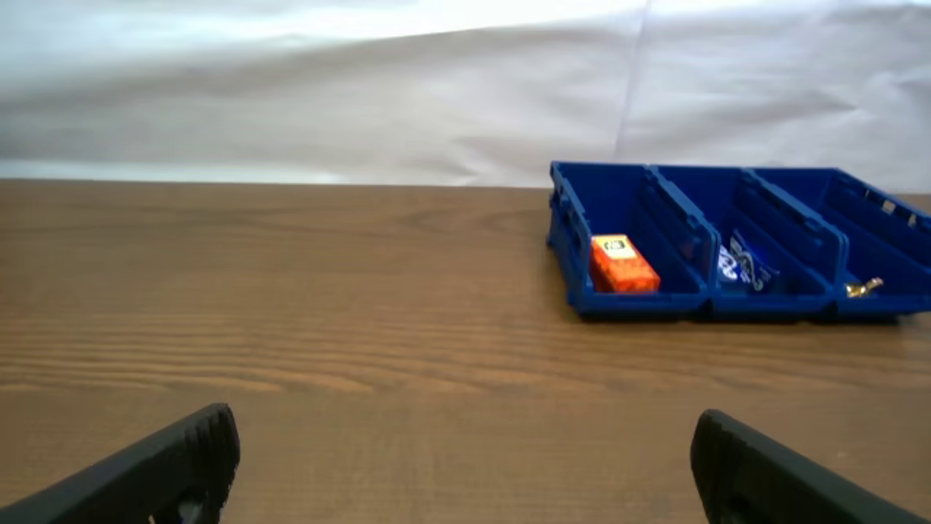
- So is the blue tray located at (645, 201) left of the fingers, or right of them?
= right
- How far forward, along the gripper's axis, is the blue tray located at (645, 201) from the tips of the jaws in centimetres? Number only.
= 37.0
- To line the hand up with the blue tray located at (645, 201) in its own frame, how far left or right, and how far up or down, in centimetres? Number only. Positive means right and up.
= 15.8, -7.5
